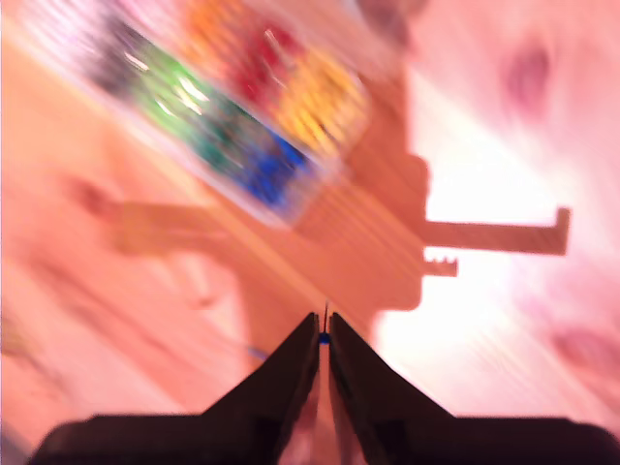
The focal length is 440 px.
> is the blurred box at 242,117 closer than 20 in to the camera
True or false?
True.
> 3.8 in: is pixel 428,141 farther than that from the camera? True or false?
True.
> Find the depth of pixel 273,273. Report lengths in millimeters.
193 mm, roughly.
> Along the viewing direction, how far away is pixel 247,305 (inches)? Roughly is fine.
Its depth is about 8 in.
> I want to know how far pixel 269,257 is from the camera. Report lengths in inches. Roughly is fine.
Somewhere near 8 in.
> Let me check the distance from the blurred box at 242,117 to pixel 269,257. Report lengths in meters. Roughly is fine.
My estimate is 0.06 m.
